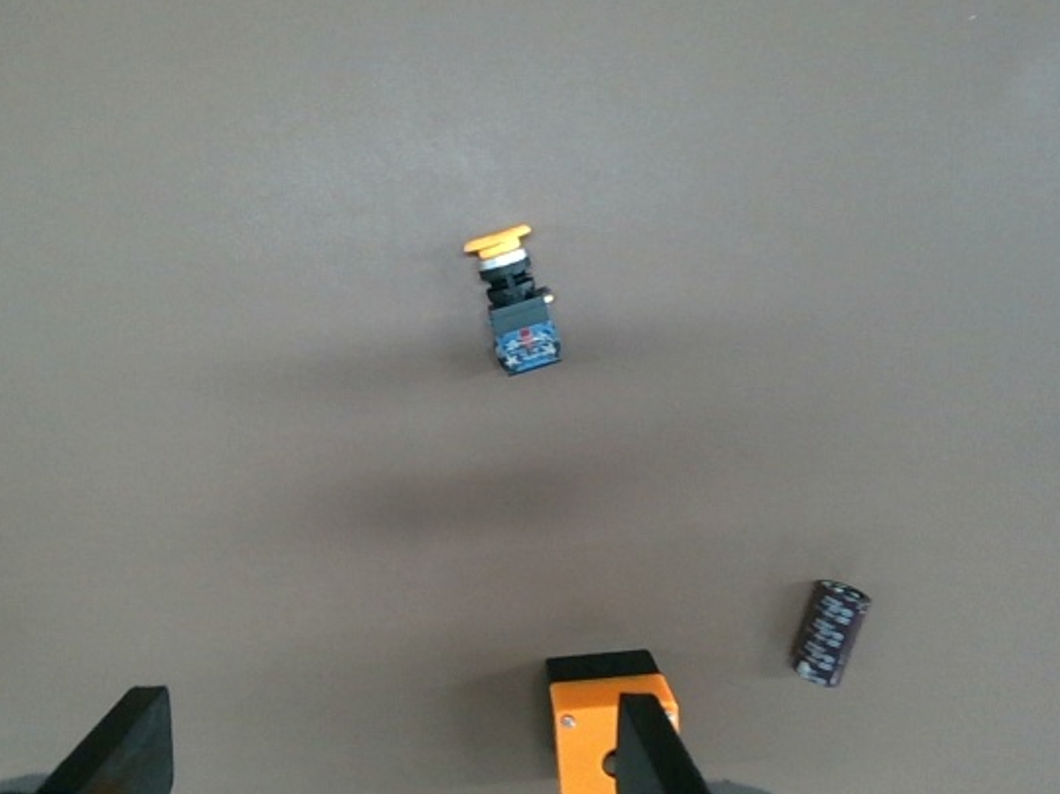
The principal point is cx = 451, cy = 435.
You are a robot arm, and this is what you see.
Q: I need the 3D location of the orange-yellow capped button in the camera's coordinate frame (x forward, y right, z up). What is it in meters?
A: (0.430, 0.035, 0.074)
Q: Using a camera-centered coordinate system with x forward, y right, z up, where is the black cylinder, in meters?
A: (0.478, 0.240, -0.126)
